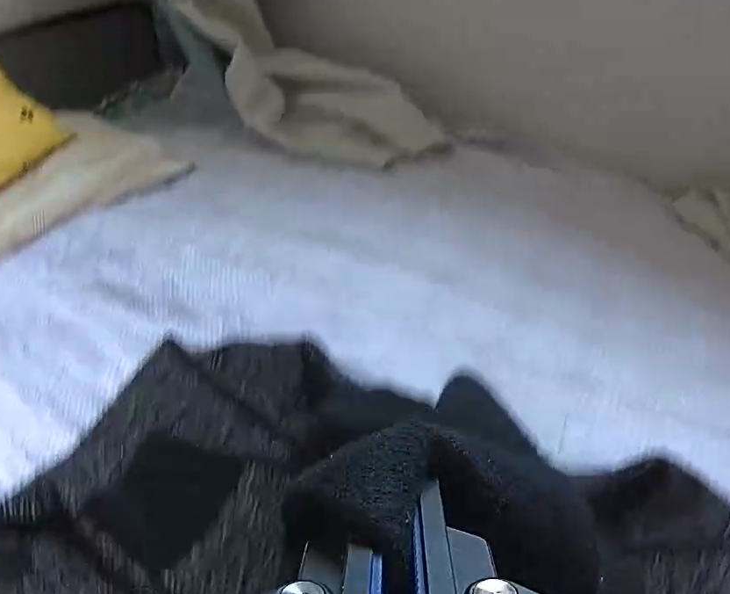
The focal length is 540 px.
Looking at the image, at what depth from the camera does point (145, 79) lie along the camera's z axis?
101.1 cm

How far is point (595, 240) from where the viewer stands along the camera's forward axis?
59.5 cm

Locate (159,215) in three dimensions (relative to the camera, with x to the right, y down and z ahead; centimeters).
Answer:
(-24.4, -10.0, 60.9)

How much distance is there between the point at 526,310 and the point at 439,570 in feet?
1.38

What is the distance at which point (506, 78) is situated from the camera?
2.459ft

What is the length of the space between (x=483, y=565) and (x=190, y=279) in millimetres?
462

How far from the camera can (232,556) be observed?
0.27 m

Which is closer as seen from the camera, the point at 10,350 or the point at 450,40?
the point at 10,350

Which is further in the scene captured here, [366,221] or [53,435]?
[366,221]

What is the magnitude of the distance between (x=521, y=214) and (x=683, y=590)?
47.8cm

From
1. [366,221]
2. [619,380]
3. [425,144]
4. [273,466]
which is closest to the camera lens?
[273,466]

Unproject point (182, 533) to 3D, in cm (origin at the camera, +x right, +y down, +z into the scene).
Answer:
(-10.7, 13.3, 27.7)

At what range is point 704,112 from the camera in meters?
0.62

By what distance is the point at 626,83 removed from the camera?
0.66 meters

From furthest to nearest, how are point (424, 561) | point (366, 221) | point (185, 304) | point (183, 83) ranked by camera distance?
point (183, 83)
point (366, 221)
point (185, 304)
point (424, 561)

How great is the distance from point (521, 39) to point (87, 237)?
0.64m

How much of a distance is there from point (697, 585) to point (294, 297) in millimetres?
385

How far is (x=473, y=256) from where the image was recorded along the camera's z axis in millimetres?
547

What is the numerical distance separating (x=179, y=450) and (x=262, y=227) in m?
0.31

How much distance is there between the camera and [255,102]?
2.534 feet

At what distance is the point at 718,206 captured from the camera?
24.54 inches

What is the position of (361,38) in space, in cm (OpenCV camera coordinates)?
(-0.9, -42.4, 81.7)
